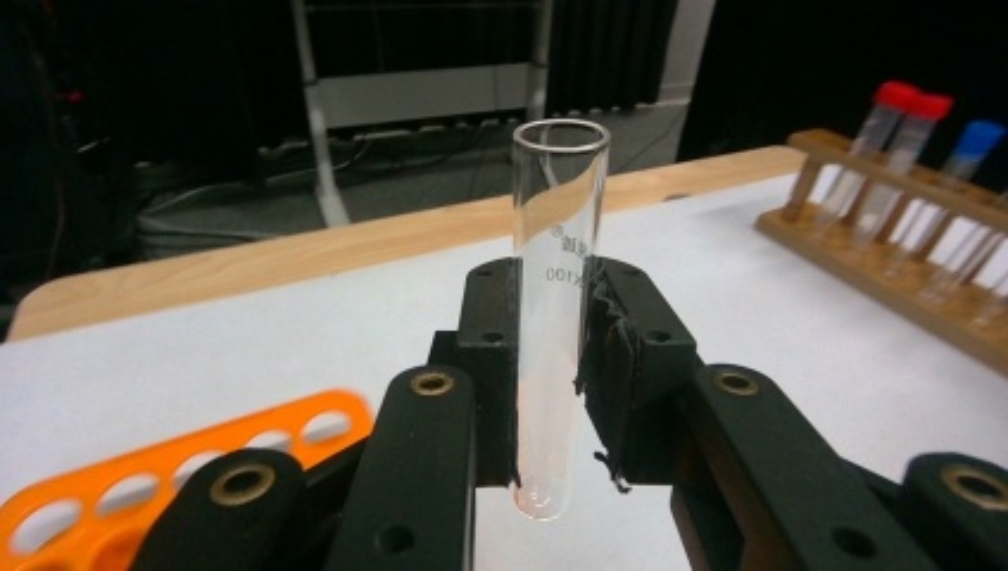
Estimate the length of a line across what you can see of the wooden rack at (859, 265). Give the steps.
Real size ≈ 8.2 cm
Edge pixels: (875, 297), (936, 189)
Size in the image = √((936 - 875)² + (297 - 189)²) = 124 px
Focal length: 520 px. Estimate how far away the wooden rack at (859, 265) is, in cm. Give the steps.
Distance from the camera = focal length · real size / size in the image = 520 · 8.2 / 124 = 34.4 cm
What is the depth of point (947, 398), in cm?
29.8
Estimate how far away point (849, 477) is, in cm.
5.3
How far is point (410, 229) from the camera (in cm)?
45.5
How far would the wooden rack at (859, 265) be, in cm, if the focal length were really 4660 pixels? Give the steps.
Distance from the camera = focal length · real size / size in the image = 4660 · 8.2 / 124 = 308.2 cm
